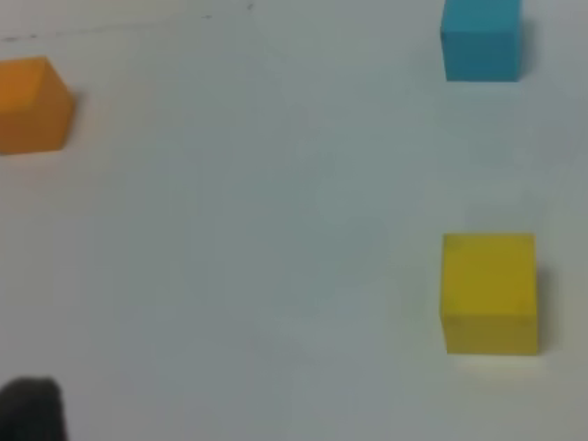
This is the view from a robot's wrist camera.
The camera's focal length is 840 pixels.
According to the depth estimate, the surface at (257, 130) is 0.49 m from the camera.
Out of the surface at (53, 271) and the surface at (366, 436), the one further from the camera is the surface at (53, 271).
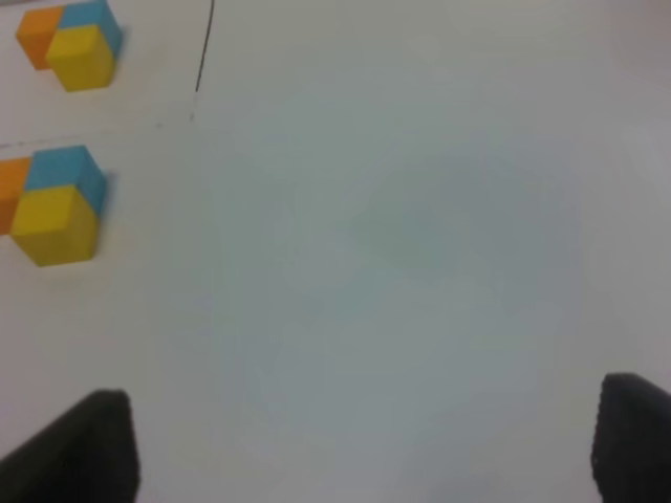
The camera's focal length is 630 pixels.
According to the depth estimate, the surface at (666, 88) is 0.47 m from the camera.
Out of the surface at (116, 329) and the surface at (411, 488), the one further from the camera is the surface at (116, 329).
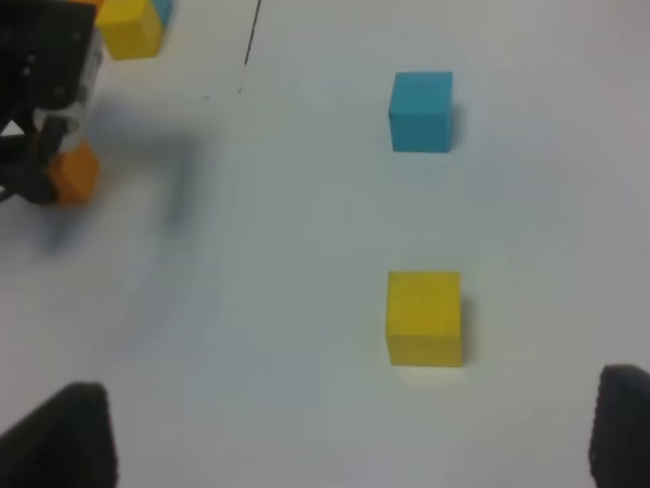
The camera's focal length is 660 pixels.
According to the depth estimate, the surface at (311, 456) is 0.36 m from the camera.
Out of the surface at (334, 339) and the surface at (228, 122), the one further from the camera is the surface at (228, 122).
